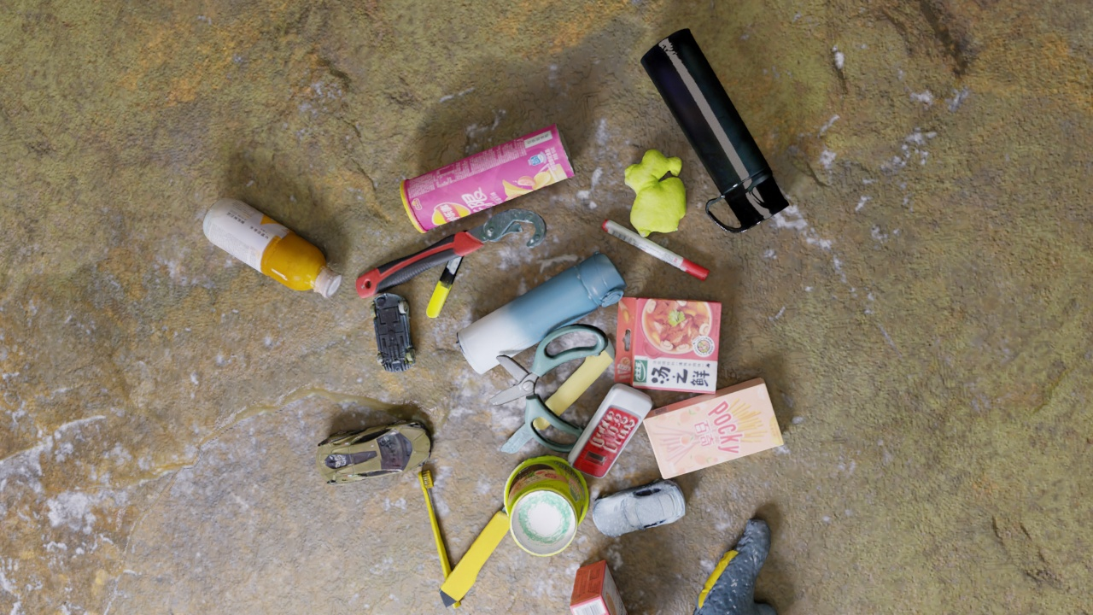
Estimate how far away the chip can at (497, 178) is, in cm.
98.1
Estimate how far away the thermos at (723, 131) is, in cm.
93.8
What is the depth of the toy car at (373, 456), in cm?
104.5
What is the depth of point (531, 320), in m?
0.950
